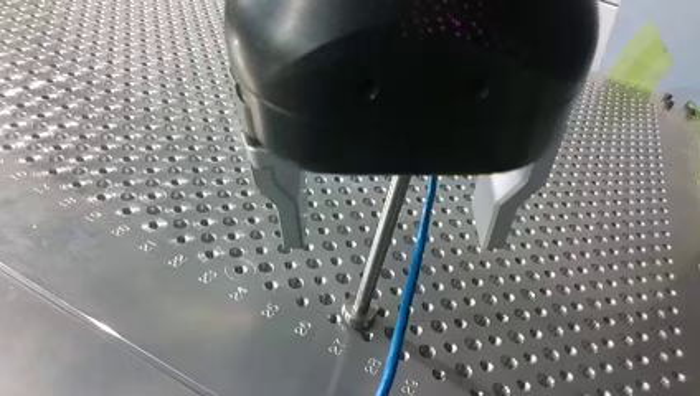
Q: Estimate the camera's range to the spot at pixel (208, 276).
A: roughly 0.271 m
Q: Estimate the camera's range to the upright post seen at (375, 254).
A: roughly 0.240 m
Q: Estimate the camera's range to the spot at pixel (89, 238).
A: roughly 0.275 m
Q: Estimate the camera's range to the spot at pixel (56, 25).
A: roughly 0.482 m
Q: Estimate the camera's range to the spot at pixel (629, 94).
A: roughly 0.685 m
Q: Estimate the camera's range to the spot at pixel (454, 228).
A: roughly 0.352 m
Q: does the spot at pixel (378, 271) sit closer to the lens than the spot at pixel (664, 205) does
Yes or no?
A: yes
